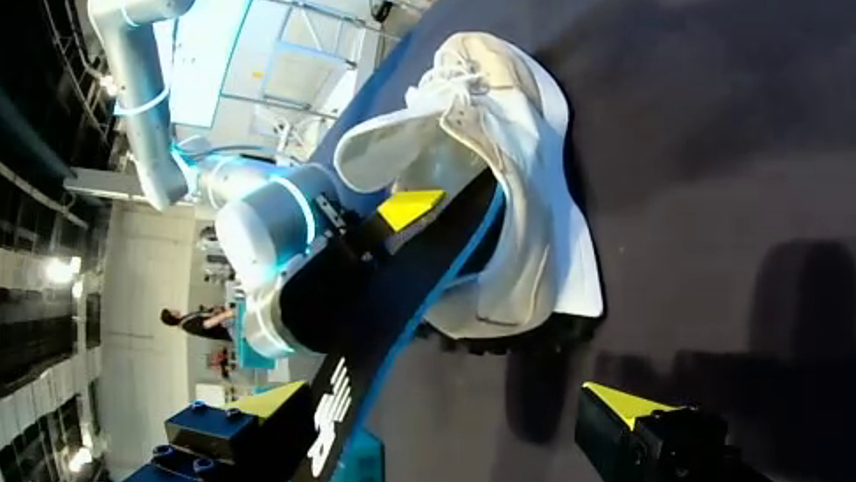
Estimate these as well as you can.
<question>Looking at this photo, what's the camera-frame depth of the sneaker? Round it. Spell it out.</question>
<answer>twenty-three centimetres</answer>
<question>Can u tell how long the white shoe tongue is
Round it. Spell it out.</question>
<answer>seven centimetres</answer>
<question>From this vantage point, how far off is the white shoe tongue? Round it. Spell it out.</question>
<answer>twenty-four centimetres</answer>
